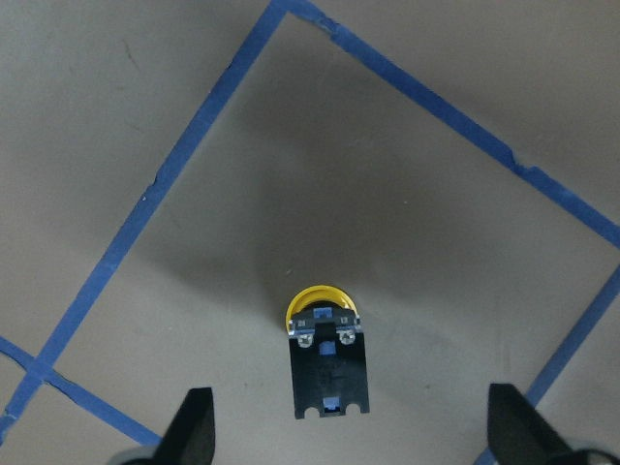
> How far away from the viewer does point x=250, y=120 sit?
about 236mm
> distance camera point x=425, y=15
about 235mm
> What's the depth of point x=547, y=102 in this frame?
about 240mm
> Estimate how far from the lens point x=327, y=154 is.
about 239mm
> I want to know how far point x=120, y=239 is from the camera.
about 240mm
